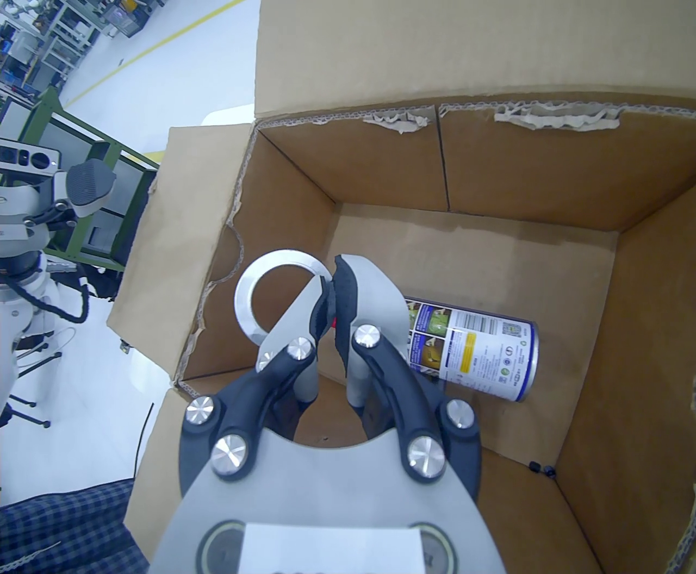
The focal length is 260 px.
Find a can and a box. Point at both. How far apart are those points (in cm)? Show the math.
Can: at (489, 353), depth ≈ 18.6 cm
Box: at (508, 156), depth ≈ 16.3 cm
Offset across the image ≈ 13.6 cm
Depth offset = 18.6 - 16.3 = 2.3 cm
Total distance = √(offset across the image² + depth offset²) = √(13.6² + 2.3²) = 13.8 cm
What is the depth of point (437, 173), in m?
0.21
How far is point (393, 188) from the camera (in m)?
0.26
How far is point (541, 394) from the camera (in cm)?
21.8
